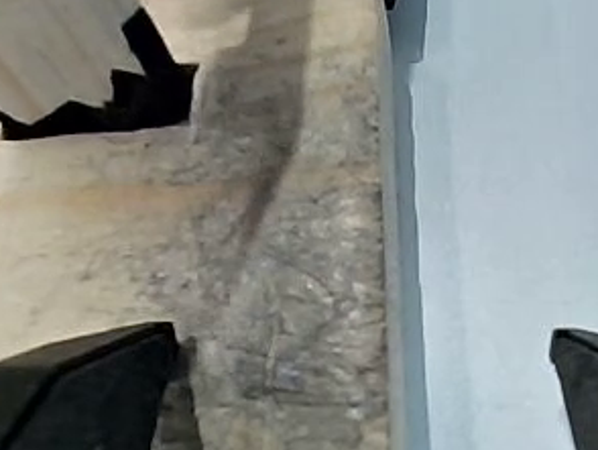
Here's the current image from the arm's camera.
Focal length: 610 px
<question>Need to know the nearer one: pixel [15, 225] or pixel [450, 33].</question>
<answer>pixel [15, 225]</answer>
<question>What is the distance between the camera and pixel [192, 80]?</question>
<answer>about 12.1 centimeters</answer>
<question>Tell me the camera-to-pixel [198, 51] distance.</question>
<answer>about 12.4 centimeters</answer>
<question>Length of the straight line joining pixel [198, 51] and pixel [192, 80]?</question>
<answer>about 0.7 centimeters</answer>
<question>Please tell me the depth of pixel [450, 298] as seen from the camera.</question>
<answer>about 11.6 centimeters</answer>
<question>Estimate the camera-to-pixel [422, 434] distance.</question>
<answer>about 10.3 centimeters</answer>
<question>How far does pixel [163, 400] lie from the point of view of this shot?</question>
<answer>about 9.1 centimeters</answer>
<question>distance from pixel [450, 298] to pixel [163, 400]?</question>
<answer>about 5.6 centimeters</answer>
